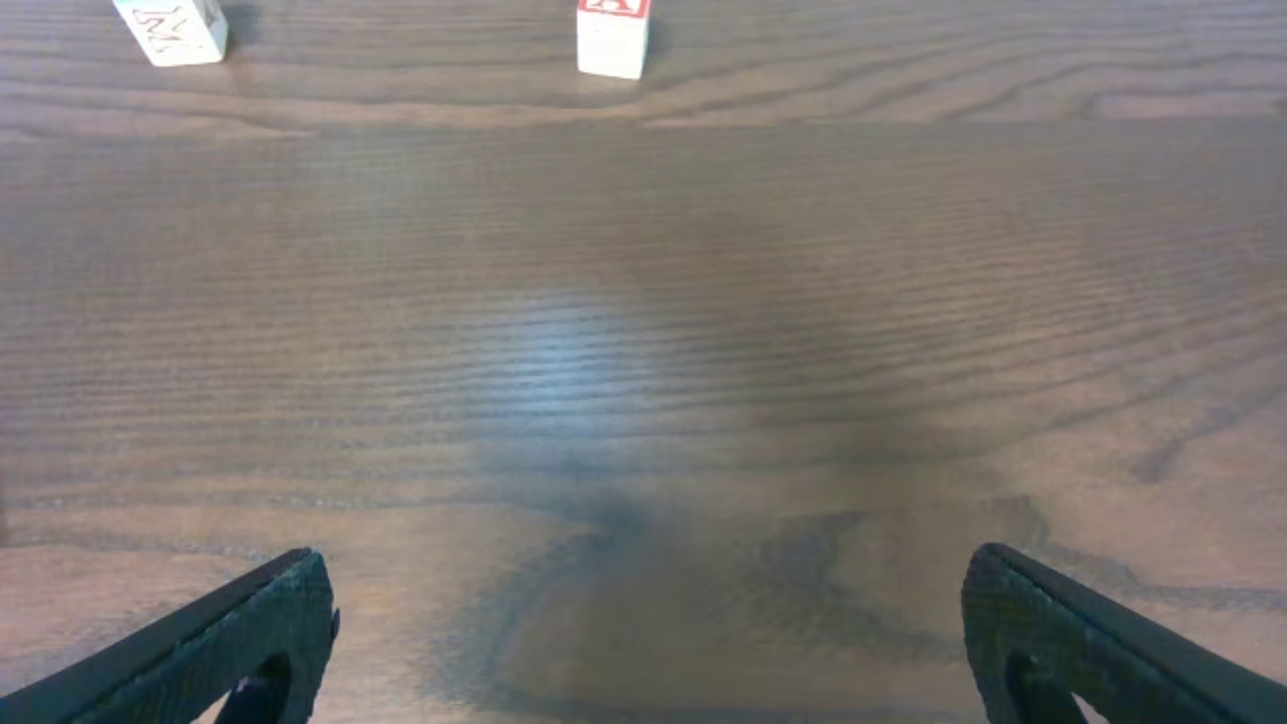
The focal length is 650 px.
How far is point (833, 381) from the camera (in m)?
0.23
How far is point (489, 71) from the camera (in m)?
0.30
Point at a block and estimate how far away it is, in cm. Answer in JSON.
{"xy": [612, 37], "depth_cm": 29.0}
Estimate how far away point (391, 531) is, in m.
0.19
